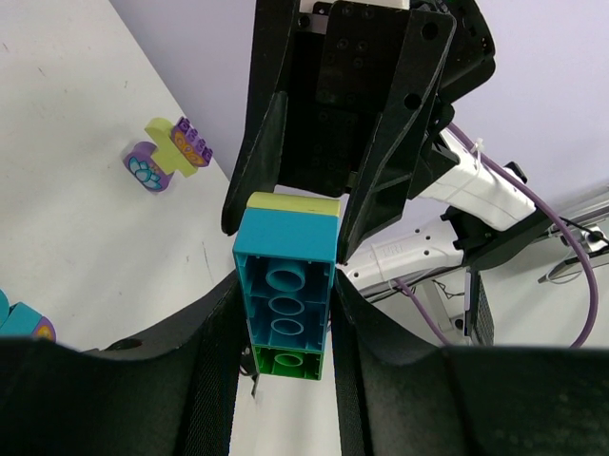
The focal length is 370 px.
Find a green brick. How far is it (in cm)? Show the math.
Location: (276, 361)
Edge pixels: (256, 360), (322, 366)
Span in pixels = sqrt((322 - 256)^2 + (366 - 360)^2) = 66 px
Physical span ≈ 2.9 cm
Depth = focal length * physical span / span in pixels = 370 * 2.9 / 66 = 16.3 cm
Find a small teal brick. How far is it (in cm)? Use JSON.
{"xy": [24, 318], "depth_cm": 26.0}
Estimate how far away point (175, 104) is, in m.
0.676
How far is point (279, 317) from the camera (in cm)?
13.5
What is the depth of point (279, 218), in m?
0.113
